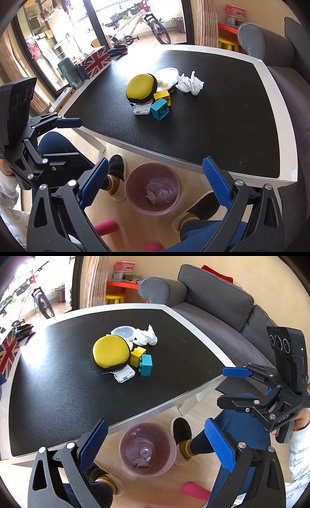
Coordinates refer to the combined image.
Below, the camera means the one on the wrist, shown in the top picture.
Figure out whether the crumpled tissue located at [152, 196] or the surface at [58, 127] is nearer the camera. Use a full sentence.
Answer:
Looking at the surface at [58, 127] and the crumpled tissue located at [152, 196], the camera sits closer to the surface at [58, 127].
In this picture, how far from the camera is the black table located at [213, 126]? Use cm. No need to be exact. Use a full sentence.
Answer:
The camera sees the black table located at [213, 126] at a depth of 21 cm.
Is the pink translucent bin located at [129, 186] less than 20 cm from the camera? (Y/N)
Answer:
N
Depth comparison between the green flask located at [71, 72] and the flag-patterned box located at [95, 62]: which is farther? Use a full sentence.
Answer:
Of the green flask located at [71, 72] and the flag-patterned box located at [95, 62], the more remote from the camera is the flag-patterned box.
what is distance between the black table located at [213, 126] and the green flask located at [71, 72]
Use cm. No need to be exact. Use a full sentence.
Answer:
A string stretched from the black table located at [213, 126] to the green flask located at [71, 72] would measure 55 cm.
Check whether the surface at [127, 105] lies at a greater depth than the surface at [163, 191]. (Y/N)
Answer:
N
